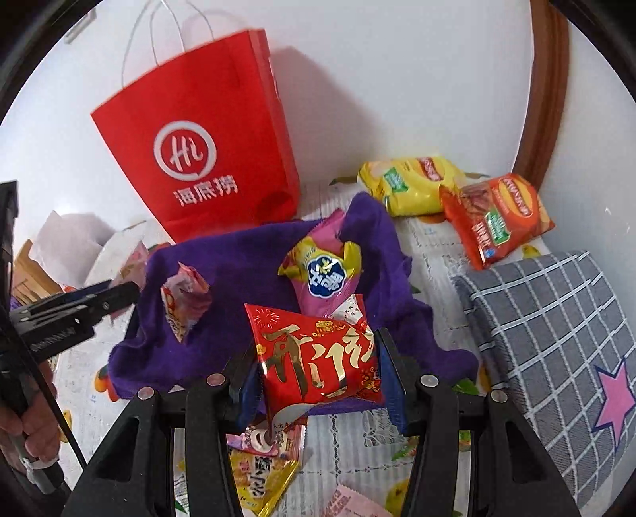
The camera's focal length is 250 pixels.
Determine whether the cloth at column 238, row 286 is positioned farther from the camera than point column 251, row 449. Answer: Yes.
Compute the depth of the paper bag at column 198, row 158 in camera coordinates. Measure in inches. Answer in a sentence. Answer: Its depth is about 9.7 inches.
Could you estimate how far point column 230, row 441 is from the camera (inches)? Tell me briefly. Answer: Around 5.9 inches.
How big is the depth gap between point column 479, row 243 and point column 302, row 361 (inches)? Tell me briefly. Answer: Around 6.2 inches deeper.
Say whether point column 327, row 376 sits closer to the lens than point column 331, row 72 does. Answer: Yes.
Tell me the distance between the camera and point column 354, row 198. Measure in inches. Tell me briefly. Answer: 12.1 inches from the camera.
